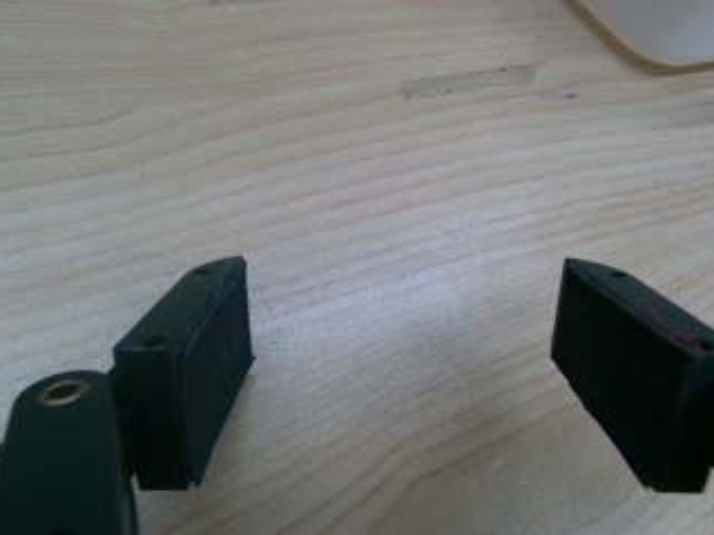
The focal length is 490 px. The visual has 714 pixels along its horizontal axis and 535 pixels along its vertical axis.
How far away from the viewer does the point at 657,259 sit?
0.488 ft

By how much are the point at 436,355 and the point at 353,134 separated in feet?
0.245

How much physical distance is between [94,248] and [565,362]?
4.29 inches

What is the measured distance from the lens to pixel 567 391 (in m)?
0.120

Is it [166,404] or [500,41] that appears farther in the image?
[500,41]

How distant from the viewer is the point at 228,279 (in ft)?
0.274

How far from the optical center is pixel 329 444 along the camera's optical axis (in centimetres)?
10.3

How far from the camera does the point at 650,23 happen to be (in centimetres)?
19.3

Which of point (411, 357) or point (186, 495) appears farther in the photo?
point (411, 357)

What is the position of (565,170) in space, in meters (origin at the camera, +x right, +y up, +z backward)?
(0.070, 0.033, -0.163)

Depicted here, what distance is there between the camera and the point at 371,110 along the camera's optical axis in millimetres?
160

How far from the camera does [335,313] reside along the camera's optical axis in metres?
0.119

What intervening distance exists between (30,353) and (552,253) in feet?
0.441

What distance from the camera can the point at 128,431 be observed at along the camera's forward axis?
61 millimetres

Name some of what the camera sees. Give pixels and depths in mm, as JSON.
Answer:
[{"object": "bin", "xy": [708, 27], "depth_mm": 186}]

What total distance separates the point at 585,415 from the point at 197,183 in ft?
0.380

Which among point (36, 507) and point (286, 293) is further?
point (286, 293)

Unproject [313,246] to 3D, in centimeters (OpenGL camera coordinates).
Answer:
(-1.1, 0.6, -12.8)
